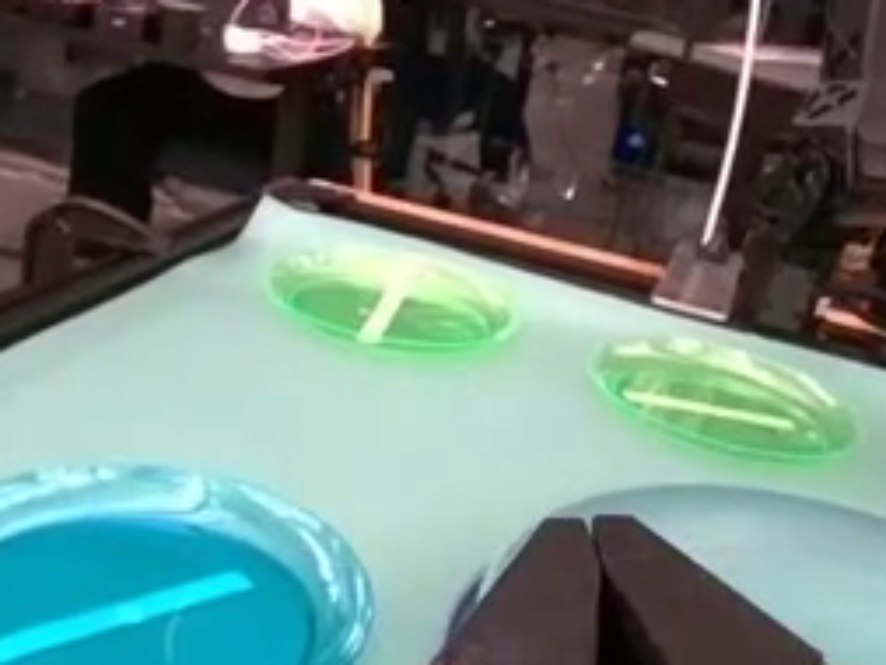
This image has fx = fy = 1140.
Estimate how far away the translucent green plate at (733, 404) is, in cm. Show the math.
Actual size ≈ 14.6 cm
Edge pixels: (599, 357), (852, 442)
Size in pixels = √((852 − 599)² + (442 − 357)²) = 267 px
Distance from the camera = focal length × actual size ÷ size in pixels = 1140 × 14.6 ÷ 267 = 62.3 cm
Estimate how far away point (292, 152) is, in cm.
234.9
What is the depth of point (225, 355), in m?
0.578
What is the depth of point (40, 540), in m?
0.393
